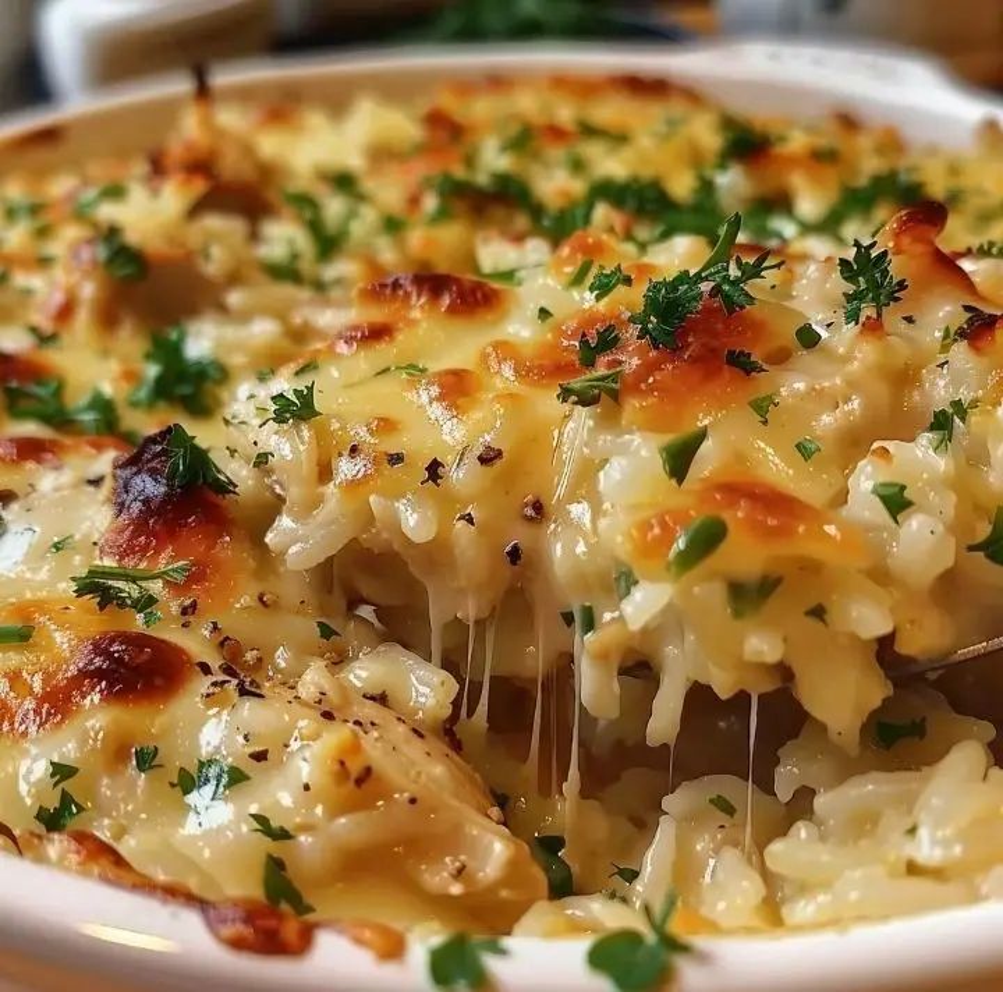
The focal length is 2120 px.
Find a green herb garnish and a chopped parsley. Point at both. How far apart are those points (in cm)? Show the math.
Green herb garnish: pixel (177, 375), depth ≈ 41.6 cm
Chopped parsley: pixel (127, 587), depth ≈ 33.3 cm
Offset across the image ≈ 3.8 cm
Depth offset = 41.6 − 33.3 = 8.3 cm
Distance = √(offset across the image² + depth offset²) = √(3.8² + 8.3²) = 9.1 cm
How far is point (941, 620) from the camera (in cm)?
31.2
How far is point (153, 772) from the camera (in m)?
0.309
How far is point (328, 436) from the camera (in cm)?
33.7
